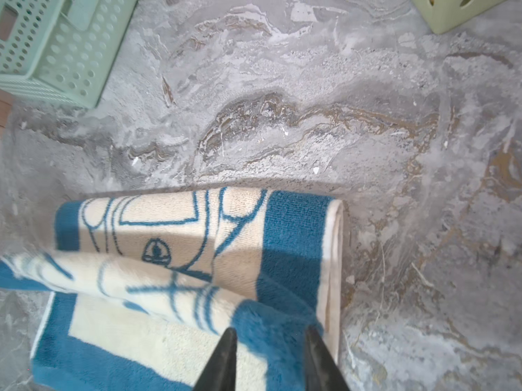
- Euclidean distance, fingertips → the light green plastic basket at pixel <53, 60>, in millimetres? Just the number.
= 423
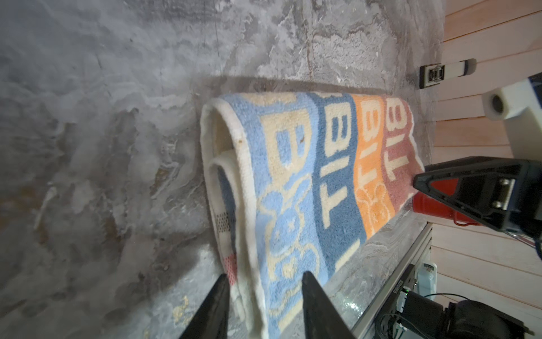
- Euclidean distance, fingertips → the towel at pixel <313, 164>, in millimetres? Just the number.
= 77
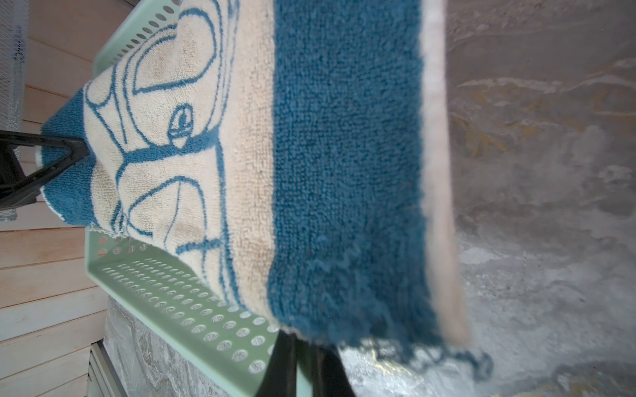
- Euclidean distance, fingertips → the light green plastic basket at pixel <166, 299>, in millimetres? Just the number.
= 148
